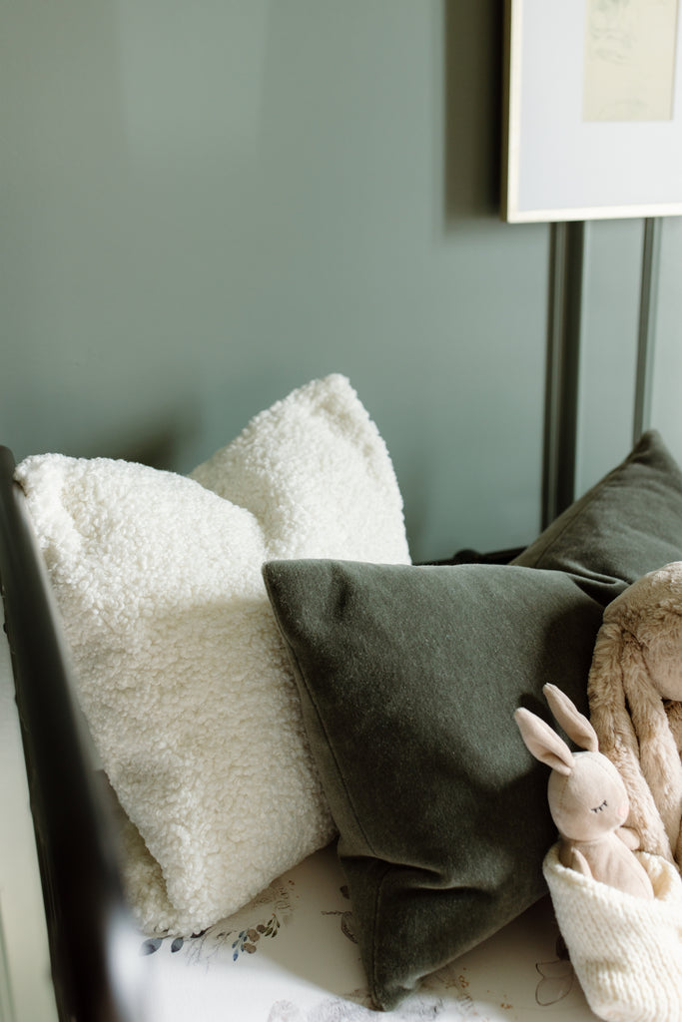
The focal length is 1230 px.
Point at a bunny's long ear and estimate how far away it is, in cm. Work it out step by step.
Pixel: (544, 742)
Endpoints: (515, 711), (569, 772)
Size in the image = √((569 − 515)² + (772 − 711)²) = 81 px
Real size ≈ 6.9 cm
Distance = focal length × real size / size in the image = 1230 × 6.9 / 81 = 104.8 cm
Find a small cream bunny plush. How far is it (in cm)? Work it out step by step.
Pixel: (584, 797)
Endpoints: (543, 689), (629, 893)
Size in the image = √((629 − 543)² + (893 − 689)²) = 221 px
Real size ≈ 18.7 cm
Distance = focal length × real size / size in the image = 1230 × 18.7 / 221 = 104.1 cm
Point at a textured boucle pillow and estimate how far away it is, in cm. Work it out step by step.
Pixel: (209, 637)
Endpoints: (172, 927), (258, 416)
Size in the image = √((258 − 172)² + (927 − 416)²) = 518 px
Real size ≈ 46.7 cm
Distance = focal length × real size / size in the image = 1230 × 46.7 / 518 = 110.9 cm
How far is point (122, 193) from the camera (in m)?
1.34
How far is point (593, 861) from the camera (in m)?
1.03
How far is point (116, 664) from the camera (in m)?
1.08
